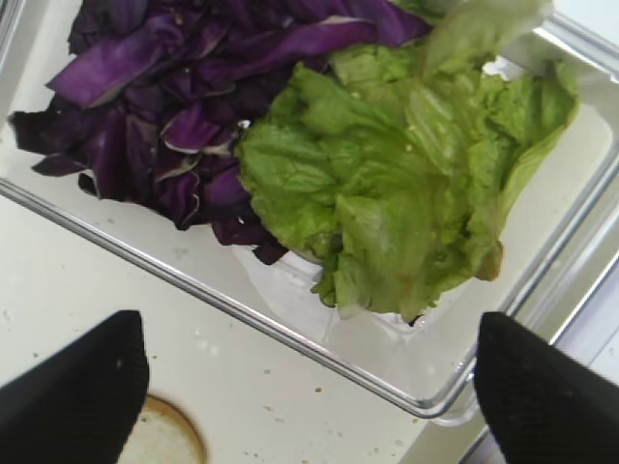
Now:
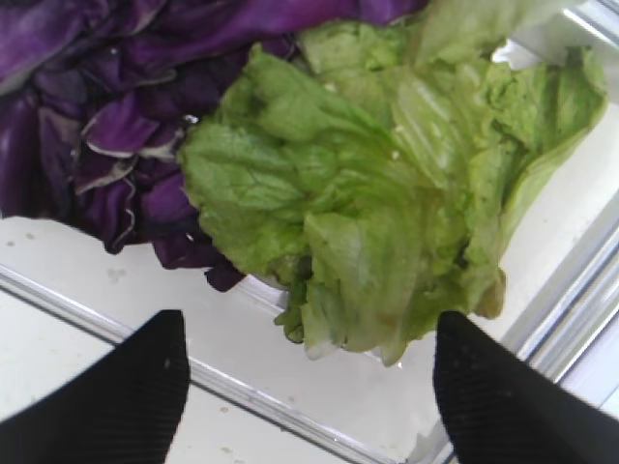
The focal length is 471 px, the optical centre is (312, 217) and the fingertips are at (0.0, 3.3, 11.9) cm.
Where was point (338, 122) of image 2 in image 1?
[363, 120]
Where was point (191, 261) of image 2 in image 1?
[242, 238]
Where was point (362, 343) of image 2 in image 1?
[384, 303]
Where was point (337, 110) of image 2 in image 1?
[361, 111]
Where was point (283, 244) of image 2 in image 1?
[318, 223]
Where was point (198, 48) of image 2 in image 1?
[253, 67]
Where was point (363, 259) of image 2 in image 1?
[384, 230]
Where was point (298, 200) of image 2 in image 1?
[330, 185]
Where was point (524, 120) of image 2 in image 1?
[515, 120]
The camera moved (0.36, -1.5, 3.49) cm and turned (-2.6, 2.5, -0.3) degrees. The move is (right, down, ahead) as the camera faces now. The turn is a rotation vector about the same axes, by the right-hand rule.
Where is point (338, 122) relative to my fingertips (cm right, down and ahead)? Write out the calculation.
Match in image 1: (363, 120)
Lens distortion: small
Without the rotation = (363, 120) rotated by (2.6, -2.5, 0.3) degrees = (343, 98)
Disparity in y = 98 − 122 = -24 px
Pixels from centre = 98 − 217 = -119 px
Depth = (focal length × move down − pixels from centre × move ahead) / disparity = (471 × (-1.5) − (-119) × 3.49) / (-24) = (-706.5 − (-415.31)) / (-24) = -291.19 / (-24) = 12.1 cm
Right of the camera = (x − centre x) × depth / focal length = (338 − 312) × 12.1 / 471 = 0.7 cm
Down from the camera = (y − centre y) × depth / focal length = (122 − 217) × 12.1 / 471 = -2.4 cm
Offset = (right, down, depth) − fingertips = (0.7, -2.4, 12.1) − (0.0, 3.3, 11.9) = (0.7, -5.7, 0.2) cm
Is that point where the fingertips would close? no
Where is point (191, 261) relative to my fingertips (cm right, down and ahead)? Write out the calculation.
Match in image 1: (242, 238)
Lens distortion: small
Without the rotation = (242, 238) rotated by (2.6, -2.5, 0.3) degrees = (221, 216)
Disparity in y = 216 − 261 = -45 px
Pixels from centre = 216 − 217 = -1 px
Depth = (focal length × move down − pixels from centre × move ahead) / disparity = (471 × (-1.5) − (-1) × 3.49) / (-45) = (-706.5 − (-3.49)) / (-45) = -703.01 / (-45) = 15.6 cm
Right of the camera = (x − centre x) × depth / focal length = (191 − 312) × 15.6 / 471 = -4.0 cm
Down from the camera = (y − centre y) × depth / focal length = (261 − 217) × 15.6 / 471 = 1.5 cm
Offset = (right, down, depth) − fingertips = (-4.0, 1.5, 15.6) − (0.0, 3.3, 11.9) = (-4.0, -1.8, 3.7) cm
Is that point where the fingertips would close? no
